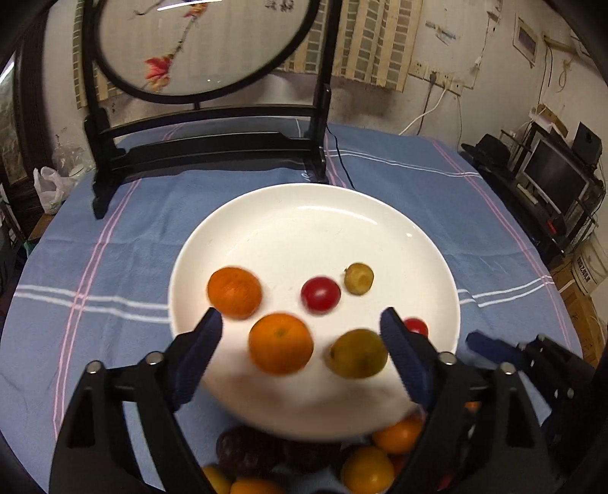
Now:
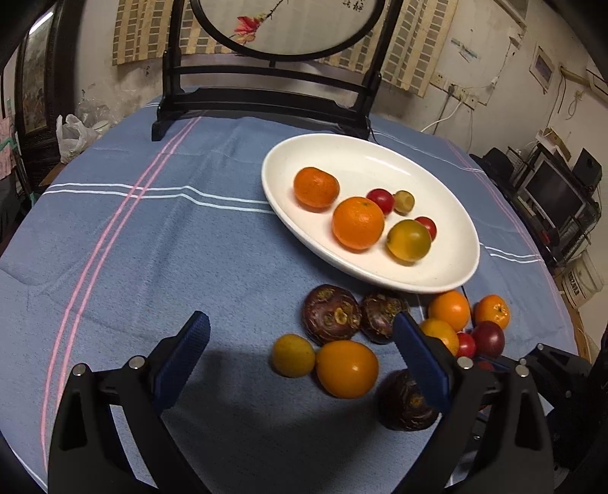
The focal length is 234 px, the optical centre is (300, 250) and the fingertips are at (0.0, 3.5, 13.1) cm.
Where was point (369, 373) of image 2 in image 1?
out of view
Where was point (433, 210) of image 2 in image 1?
[405, 271]
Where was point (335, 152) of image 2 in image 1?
[276, 211]
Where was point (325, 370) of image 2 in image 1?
out of view
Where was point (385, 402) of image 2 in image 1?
out of view
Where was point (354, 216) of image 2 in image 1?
[267, 352]
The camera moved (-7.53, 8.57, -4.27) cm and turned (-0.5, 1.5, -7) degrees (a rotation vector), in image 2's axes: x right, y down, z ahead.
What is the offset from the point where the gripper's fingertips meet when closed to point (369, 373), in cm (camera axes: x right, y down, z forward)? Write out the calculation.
Same point in image 1: out of view, so can't triangulate
Depth: about 11.5 cm
Right of the camera: about 3.9 cm
Down from the camera: about 7.0 cm
From the fingertips = (right, down, depth) - fingertips = (3.9, 7.0, 11.5) - (0.0, 3.5, 13.1) = (3.9, 3.5, -1.6) cm
Between the fingers? no
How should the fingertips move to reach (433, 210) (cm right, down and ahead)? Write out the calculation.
Same point in image 1: (405, 271)
Lens distortion: too large to triangulate
Depth: about 27.3 cm
Right of the camera: about 17.7 cm
Down from the camera: about -5.3 cm
From the fingertips = (right, down, depth) - fingertips = (17.7, -5.3, 27.3) - (0.0, 3.5, 13.1) = (17.7, -8.8, 14.2) cm
Between the fingers? no
